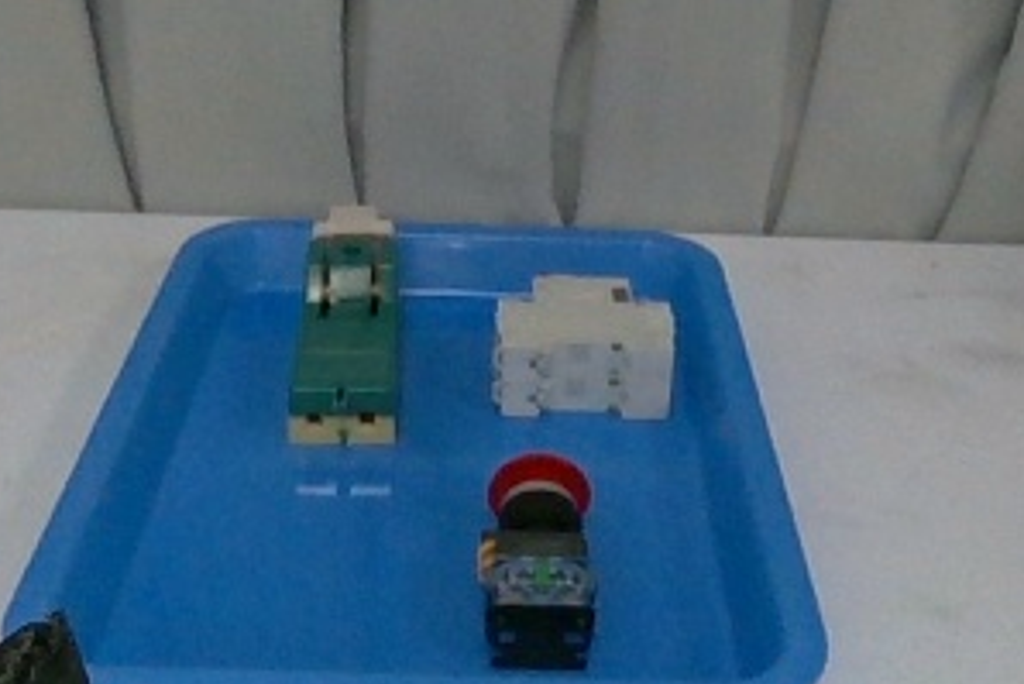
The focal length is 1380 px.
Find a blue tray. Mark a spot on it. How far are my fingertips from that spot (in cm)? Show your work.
Where the fingertips would meet: at (614, 636), depth: about 10.2 cm
Blue tray: at (238, 568), depth: about 50.9 cm
Ahead = object depth - fingertip depth = 50.9 - 10.2 = 40.7 cm
Right of the fingertips: about -10.3 cm
Down from the fingertips: about 6.1 cm
Total distance = sqrt(ahead^2 + right^2 + down^2) = sqrt(40.7^2 + (-10.3)^2 + 6.1^2) = 42.4 cm
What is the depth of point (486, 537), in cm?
47.9
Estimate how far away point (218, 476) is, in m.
0.56
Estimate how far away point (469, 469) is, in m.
0.56
